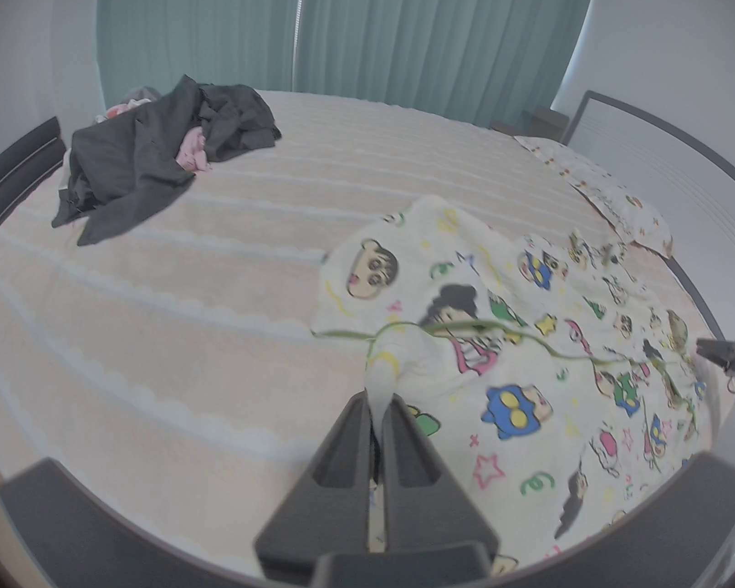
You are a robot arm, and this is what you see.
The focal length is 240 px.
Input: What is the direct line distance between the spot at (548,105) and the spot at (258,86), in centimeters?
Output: 189.8 cm
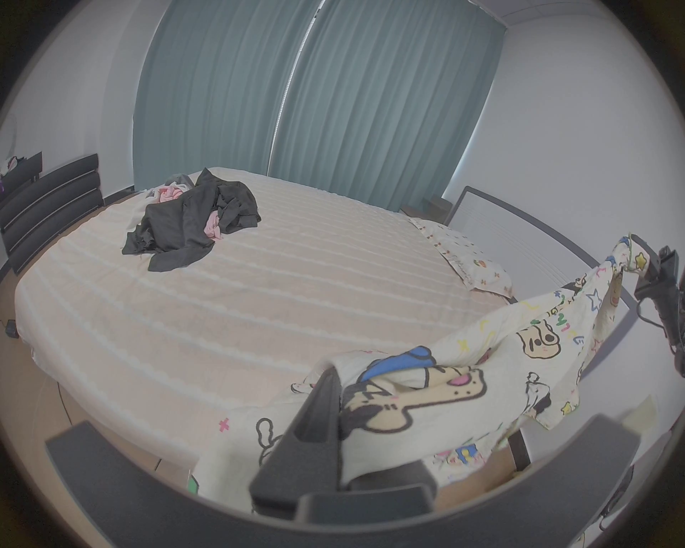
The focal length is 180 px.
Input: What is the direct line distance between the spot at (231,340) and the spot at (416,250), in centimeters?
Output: 84.2 cm
